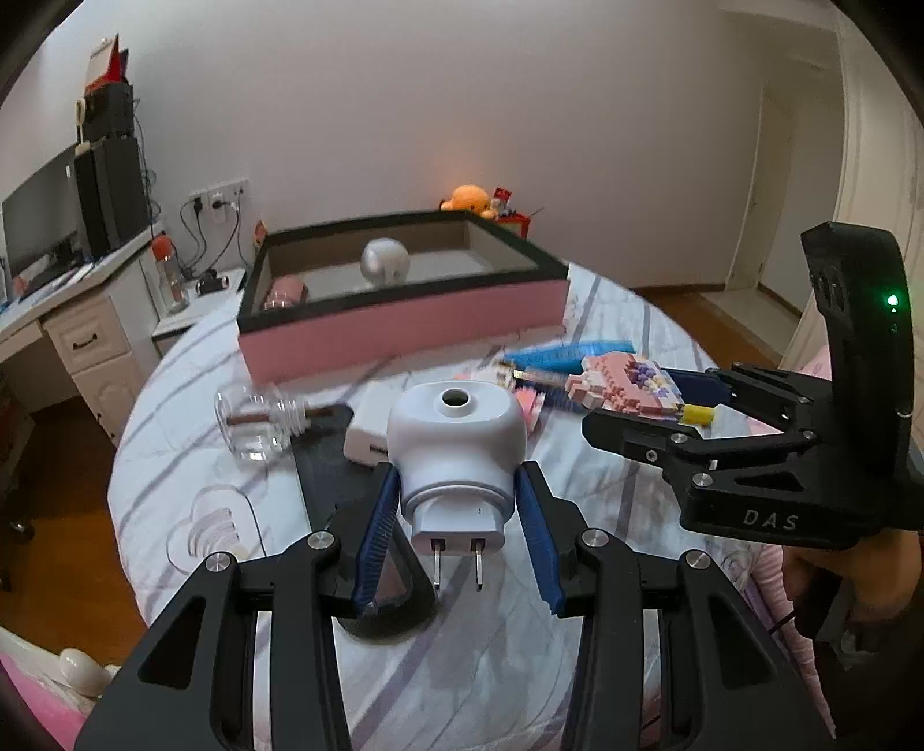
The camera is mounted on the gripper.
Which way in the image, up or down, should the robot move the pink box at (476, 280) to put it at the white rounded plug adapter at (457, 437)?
down
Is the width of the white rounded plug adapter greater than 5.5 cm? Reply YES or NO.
NO
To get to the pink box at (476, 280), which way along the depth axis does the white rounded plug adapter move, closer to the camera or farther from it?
farther
